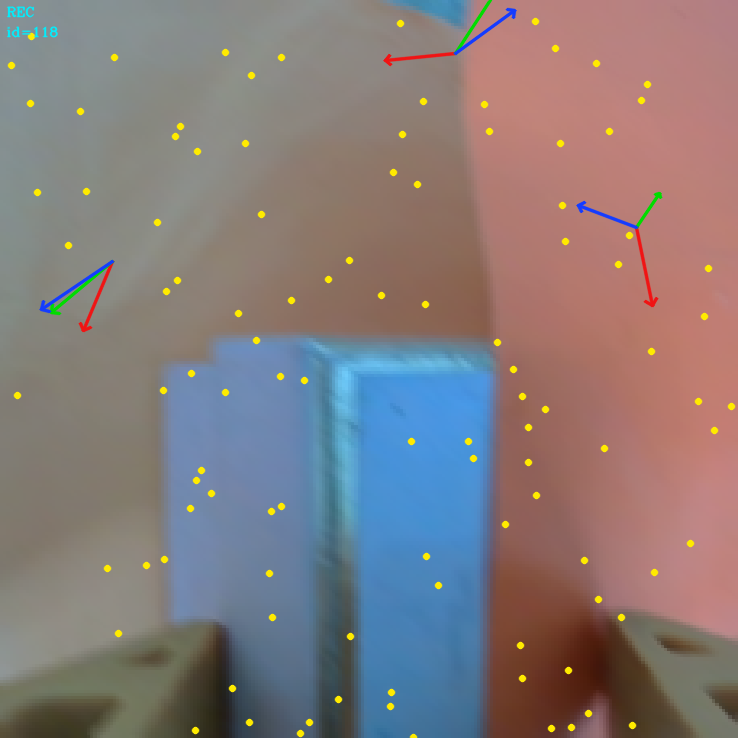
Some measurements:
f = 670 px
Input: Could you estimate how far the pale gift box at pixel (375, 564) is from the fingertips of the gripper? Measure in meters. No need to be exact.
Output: 0.04
